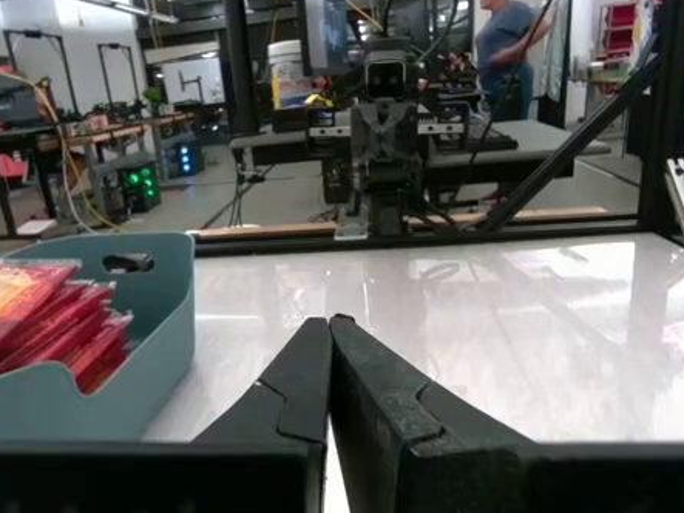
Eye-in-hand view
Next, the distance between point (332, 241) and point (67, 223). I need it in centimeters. 425.5
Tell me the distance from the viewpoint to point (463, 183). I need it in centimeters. 108.7
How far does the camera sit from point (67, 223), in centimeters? 422.9
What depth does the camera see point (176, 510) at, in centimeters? 3.5
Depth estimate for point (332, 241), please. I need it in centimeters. 76.3
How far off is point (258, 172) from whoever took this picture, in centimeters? 119.9
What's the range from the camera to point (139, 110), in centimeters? 496.8
